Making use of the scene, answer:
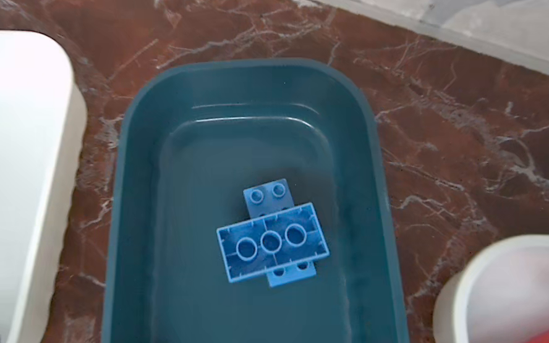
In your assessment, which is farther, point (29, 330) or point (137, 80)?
point (137, 80)

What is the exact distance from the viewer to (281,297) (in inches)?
12.18

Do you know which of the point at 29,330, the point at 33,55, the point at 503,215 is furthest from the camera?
the point at 503,215

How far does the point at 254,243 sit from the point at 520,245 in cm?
14.2

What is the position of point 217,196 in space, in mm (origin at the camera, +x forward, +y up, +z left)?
(325, -18, 46)

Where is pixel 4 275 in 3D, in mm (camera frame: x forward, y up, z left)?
(298, -78, 210)

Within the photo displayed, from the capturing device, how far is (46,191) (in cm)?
25.4

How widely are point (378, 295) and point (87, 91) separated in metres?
0.271

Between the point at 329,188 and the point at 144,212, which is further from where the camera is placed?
the point at 329,188

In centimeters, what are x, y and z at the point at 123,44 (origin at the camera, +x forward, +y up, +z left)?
(36.1, 11.0, 14.0)

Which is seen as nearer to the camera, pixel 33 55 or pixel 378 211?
pixel 378 211

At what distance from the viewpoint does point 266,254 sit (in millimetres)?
284

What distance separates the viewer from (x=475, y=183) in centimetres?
34.4

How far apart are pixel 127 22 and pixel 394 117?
24.6cm

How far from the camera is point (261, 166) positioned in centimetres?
33.3

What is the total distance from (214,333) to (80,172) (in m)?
0.158

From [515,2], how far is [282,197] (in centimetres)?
22.6

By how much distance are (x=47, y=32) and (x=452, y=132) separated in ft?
1.183

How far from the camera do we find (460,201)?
1.115 ft

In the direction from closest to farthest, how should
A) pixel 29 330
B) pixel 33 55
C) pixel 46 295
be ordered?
pixel 29 330 → pixel 46 295 → pixel 33 55

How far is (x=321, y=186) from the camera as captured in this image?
0.331m

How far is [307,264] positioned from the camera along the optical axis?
0.296 meters

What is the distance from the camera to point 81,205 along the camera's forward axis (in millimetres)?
319
